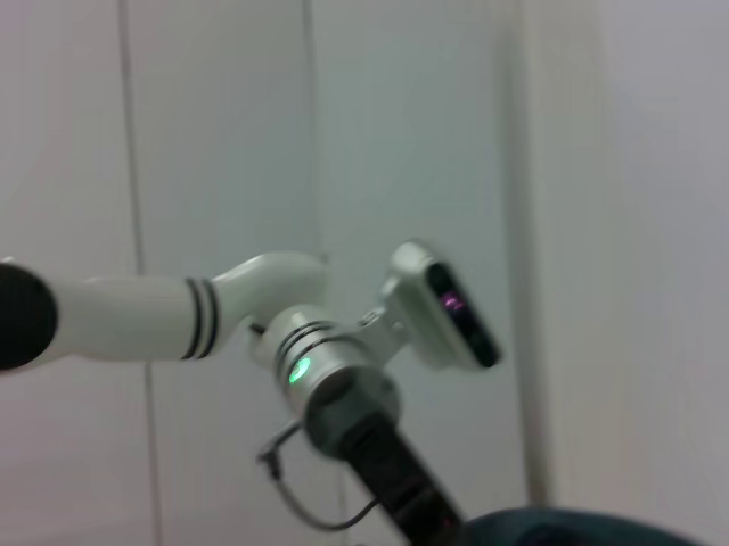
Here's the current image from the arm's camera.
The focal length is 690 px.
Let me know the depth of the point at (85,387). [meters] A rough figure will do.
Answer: I'd say 1.51 meters.
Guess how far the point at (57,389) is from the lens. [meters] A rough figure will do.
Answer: The camera is 1.50 meters from the point at (57,389).
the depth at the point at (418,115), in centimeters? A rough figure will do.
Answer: Maybe 131 centimeters.
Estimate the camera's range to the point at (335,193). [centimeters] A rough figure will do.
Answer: It's about 135 centimeters away.
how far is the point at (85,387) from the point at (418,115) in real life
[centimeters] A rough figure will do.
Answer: approx 92 centimeters
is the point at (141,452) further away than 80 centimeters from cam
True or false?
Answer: True.
